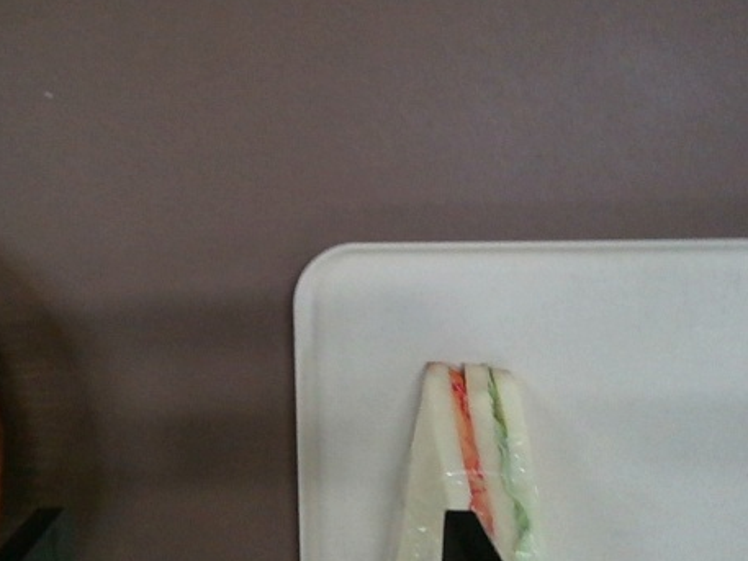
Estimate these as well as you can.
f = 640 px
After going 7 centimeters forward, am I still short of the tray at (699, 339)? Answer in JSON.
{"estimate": true}
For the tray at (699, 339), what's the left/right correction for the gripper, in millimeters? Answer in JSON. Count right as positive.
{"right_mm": 218}
